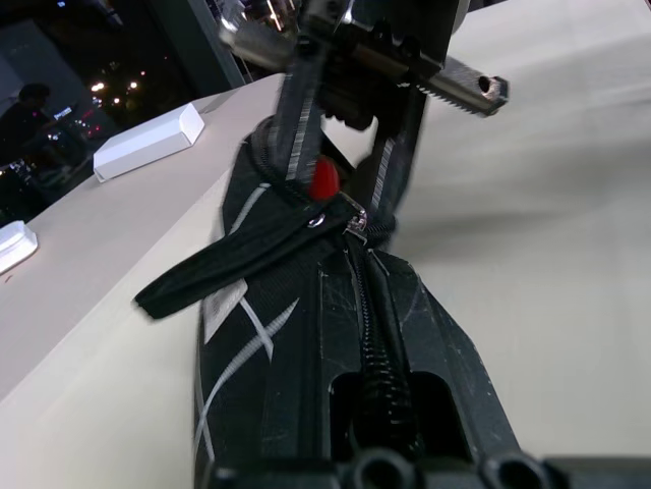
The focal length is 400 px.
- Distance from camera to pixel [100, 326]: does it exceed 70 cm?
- no
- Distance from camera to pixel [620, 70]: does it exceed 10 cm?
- yes
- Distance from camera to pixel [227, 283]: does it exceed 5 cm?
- yes
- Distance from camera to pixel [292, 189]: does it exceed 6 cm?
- yes
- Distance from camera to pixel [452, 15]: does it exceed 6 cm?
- yes
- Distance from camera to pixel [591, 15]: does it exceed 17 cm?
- yes
